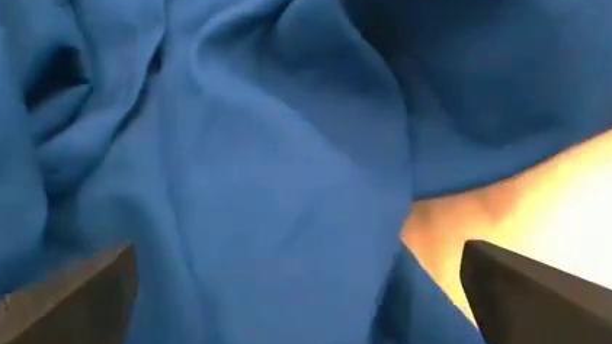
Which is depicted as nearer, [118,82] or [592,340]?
[592,340]

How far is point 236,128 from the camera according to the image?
0.162 metres

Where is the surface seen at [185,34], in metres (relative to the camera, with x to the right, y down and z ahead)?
(-0.046, -0.052, 0.175)

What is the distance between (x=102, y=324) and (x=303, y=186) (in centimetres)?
8.3

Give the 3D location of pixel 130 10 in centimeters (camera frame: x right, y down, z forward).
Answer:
(-6.8, -6.2, 17.5)

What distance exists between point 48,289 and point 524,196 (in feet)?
0.478

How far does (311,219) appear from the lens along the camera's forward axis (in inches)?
6.00

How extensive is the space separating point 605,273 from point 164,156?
150 millimetres

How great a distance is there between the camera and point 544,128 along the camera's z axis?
15.5cm

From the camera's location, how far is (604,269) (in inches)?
6.21

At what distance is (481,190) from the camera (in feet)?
0.542

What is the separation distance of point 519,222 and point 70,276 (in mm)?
139

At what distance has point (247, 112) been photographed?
162 mm

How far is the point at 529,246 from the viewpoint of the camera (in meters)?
0.161

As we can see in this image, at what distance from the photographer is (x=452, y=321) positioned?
15.2cm

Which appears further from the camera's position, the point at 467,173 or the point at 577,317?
the point at 467,173

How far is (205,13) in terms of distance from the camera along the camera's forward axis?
0.175 m

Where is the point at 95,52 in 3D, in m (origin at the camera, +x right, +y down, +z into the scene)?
(-0.081, -0.046, 0.174)

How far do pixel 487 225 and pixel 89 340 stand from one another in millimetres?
130

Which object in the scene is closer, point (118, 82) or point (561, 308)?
point (561, 308)

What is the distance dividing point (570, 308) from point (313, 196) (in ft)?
0.281
